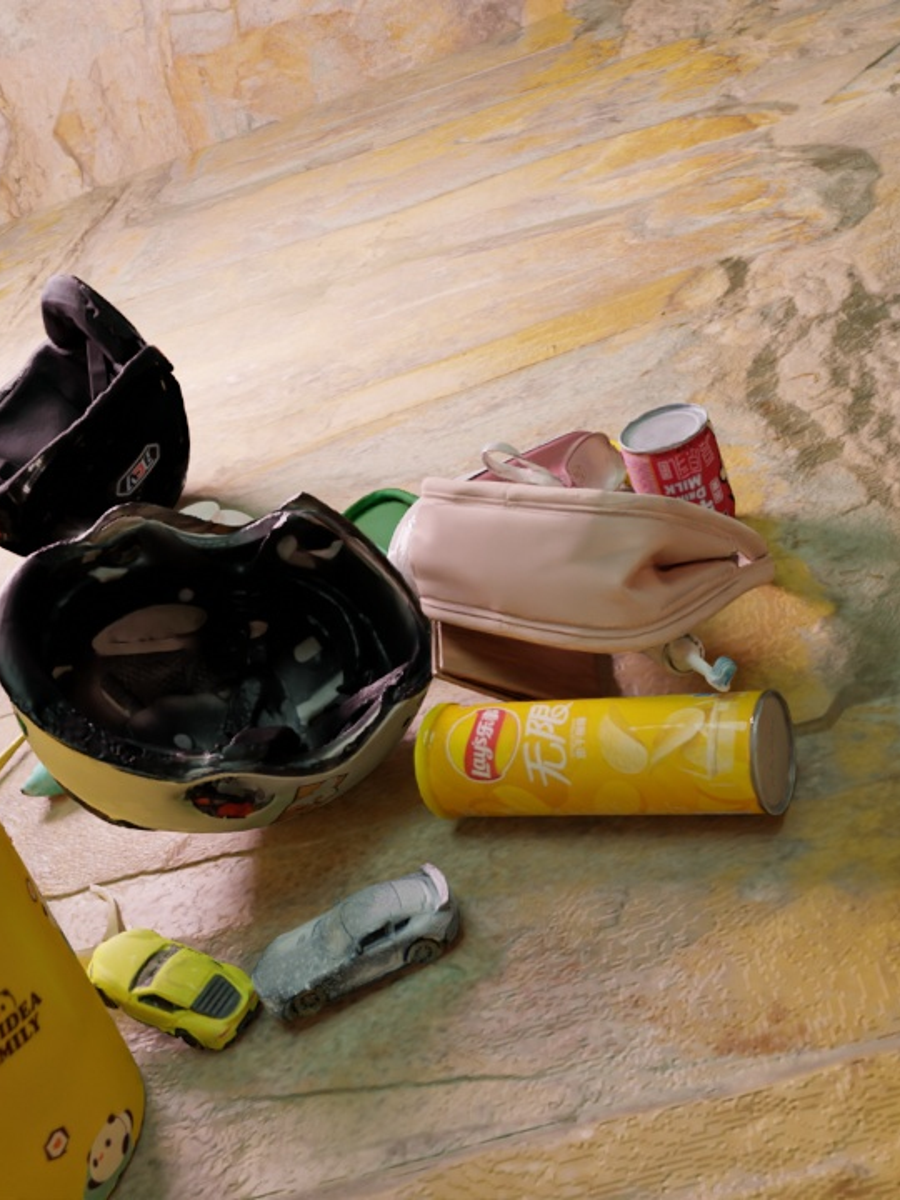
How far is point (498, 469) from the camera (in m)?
1.071
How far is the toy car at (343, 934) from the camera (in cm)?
84.7
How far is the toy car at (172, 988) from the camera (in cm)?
85.9
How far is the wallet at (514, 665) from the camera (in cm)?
98.6
